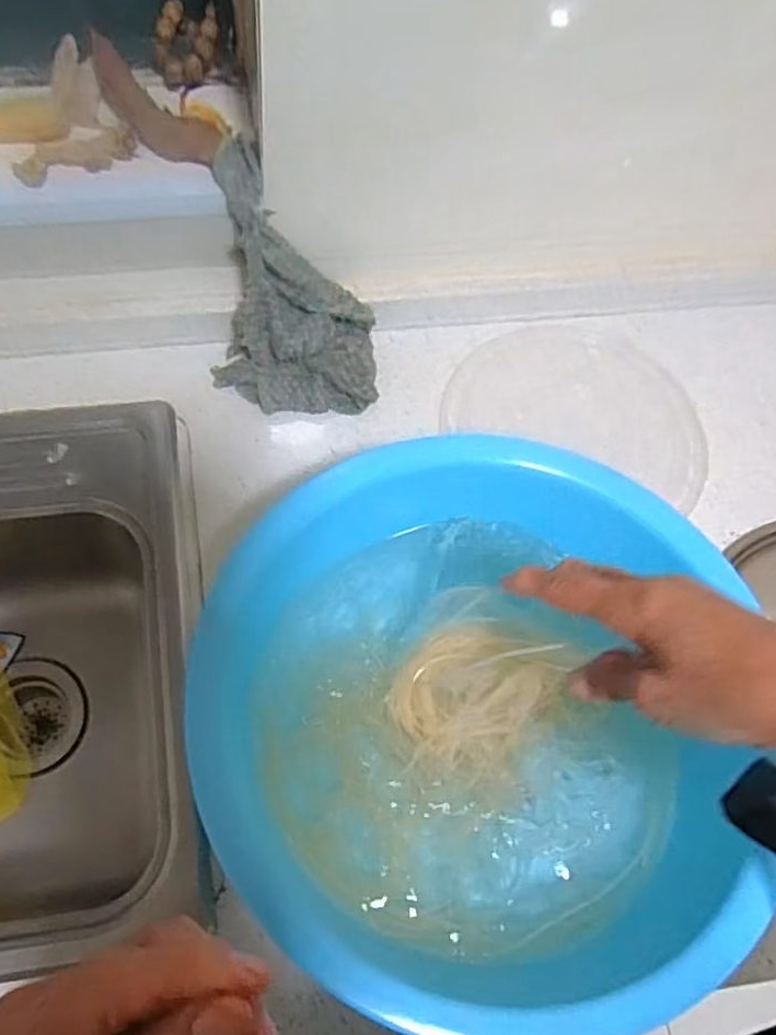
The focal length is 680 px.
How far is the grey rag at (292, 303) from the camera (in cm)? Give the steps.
Opposite edges: (250, 144), (250, 403)
Physical size ≈ 20.8 cm
Apparent size = 403 - 144 = 259 px
Depth = focal length × physical size / apparent size = 680 × 20.8 / 259 = 54.6 cm
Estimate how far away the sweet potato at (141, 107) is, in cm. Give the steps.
Opposite edges: (90, 58), (215, 160)
Physical size ≈ 11.8 cm
Apparent size = √((215 - 90)² + (160 - 58)²) = 161 px
Depth = focal length × physical size / apparent size = 680 × 11.8 / 161 = 49.8 cm
